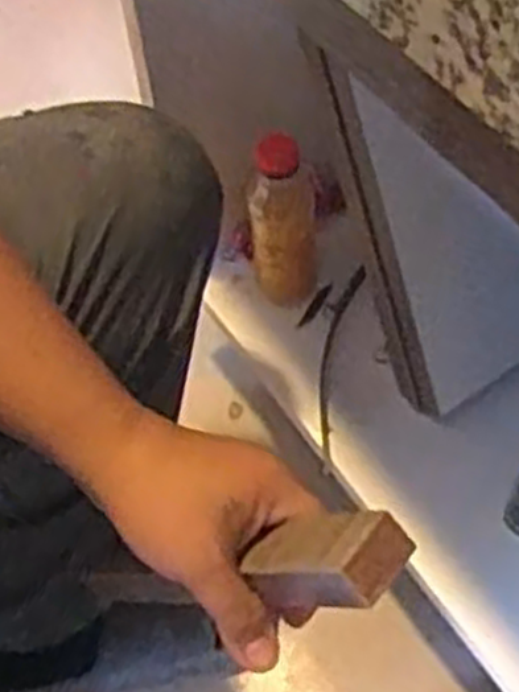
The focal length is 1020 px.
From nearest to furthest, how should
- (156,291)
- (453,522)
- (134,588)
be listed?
(156,291)
(134,588)
(453,522)

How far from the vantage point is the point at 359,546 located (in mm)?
415

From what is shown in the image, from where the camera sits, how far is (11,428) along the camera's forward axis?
0.472m

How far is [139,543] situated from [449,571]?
34.1 cm

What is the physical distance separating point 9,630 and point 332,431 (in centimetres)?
27.3

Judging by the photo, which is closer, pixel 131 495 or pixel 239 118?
pixel 131 495

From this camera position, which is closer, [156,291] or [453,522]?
[156,291]

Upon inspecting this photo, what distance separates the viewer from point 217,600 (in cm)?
46.8

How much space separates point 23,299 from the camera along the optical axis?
466mm

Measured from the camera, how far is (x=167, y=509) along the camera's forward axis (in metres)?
0.466

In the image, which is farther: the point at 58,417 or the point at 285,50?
the point at 285,50

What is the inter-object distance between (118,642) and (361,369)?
287 mm

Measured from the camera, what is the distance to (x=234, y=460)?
490mm

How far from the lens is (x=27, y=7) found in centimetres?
136.6

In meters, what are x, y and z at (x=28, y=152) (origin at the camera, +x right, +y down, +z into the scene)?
(-0.123, -0.102, 0.527)

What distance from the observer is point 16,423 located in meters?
0.467

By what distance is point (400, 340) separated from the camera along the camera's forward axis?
771mm

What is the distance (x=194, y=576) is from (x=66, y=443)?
0.083 meters

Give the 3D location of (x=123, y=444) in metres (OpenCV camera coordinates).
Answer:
(-0.062, 0.044, 0.465)

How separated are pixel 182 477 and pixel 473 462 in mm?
367

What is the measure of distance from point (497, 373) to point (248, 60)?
0.299 m

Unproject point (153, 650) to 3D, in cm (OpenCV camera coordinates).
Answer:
(-8.3, 23.7, 82.2)

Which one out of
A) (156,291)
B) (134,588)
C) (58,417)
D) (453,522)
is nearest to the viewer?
(58,417)
